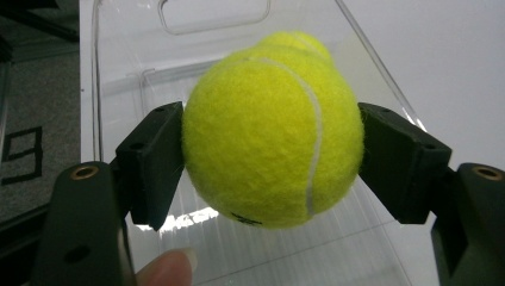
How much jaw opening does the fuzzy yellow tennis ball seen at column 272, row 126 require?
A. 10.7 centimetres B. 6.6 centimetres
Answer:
B.
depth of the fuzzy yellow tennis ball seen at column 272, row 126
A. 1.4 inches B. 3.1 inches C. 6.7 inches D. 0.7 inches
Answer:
B.
